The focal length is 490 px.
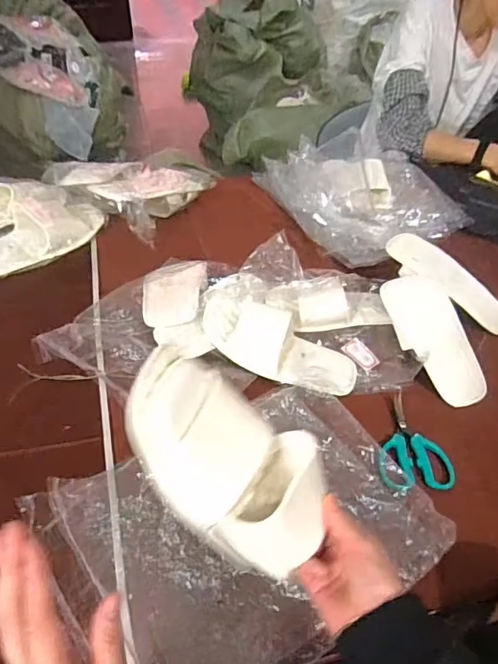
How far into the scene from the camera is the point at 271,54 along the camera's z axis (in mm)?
2591

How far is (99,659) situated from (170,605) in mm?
194

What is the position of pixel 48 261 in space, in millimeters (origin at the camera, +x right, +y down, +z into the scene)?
(-345, -112, 887)

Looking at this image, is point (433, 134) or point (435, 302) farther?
point (433, 134)

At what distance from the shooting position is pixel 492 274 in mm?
950

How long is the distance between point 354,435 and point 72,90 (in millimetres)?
2139

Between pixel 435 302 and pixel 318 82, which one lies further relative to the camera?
pixel 318 82

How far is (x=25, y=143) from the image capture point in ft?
7.59

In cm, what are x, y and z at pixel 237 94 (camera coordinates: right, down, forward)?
(-5.1, -113.6, 265.7)

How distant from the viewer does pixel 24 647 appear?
10.06 inches

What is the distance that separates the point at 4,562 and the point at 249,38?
274.4cm

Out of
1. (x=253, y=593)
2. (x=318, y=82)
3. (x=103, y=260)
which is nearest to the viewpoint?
(x=253, y=593)

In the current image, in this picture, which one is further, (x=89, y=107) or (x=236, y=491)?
(x=89, y=107)

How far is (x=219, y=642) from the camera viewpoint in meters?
0.43

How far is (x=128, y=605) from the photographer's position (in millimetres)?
460

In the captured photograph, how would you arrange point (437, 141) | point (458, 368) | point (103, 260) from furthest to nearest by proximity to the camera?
point (437, 141)
point (103, 260)
point (458, 368)

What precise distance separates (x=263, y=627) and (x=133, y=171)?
876 millimetres

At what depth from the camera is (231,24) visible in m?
2.56

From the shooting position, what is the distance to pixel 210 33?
2.64 meters

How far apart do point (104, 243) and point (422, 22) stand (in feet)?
2.92

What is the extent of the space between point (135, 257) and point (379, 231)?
474mm

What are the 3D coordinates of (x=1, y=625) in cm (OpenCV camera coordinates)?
(-14.2, 16.8, 26.0)

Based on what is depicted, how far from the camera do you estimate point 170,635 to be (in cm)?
43.3
